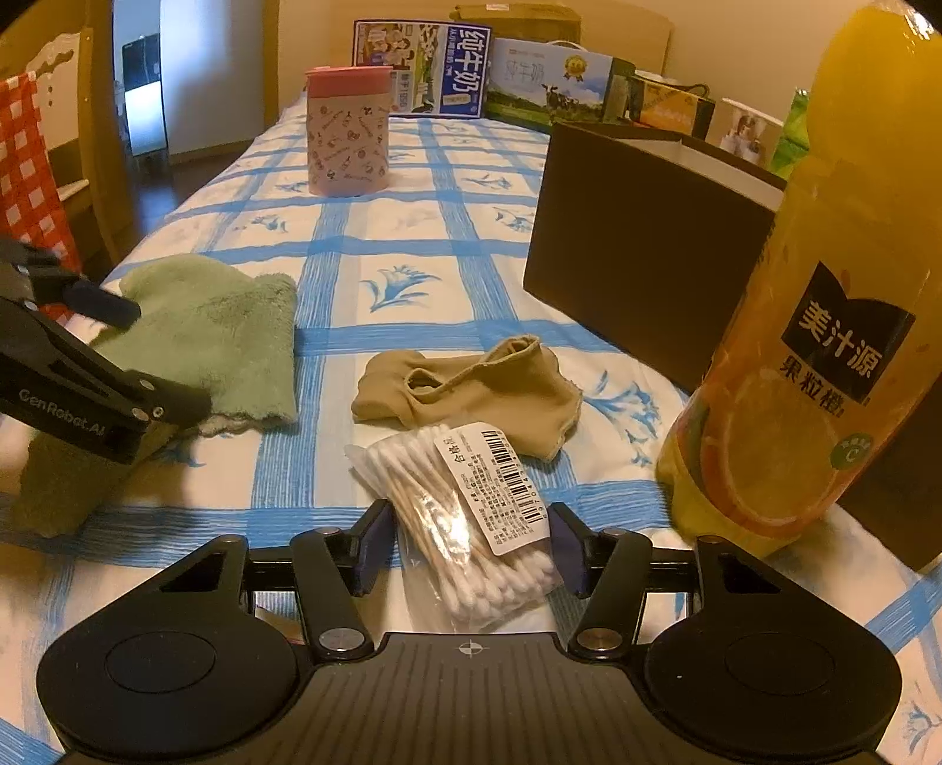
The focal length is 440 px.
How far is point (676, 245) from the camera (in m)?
0.196
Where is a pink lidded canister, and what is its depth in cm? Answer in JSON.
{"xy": [348, 136], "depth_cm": 35.1}
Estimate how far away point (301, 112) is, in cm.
77.7
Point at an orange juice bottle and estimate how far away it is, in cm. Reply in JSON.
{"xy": [795, 353], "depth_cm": 11.0}
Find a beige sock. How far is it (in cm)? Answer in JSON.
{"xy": [489, 389], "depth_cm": 19.3}
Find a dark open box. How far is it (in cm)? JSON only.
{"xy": [636, 253], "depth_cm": 21.6}
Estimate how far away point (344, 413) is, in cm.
19.8
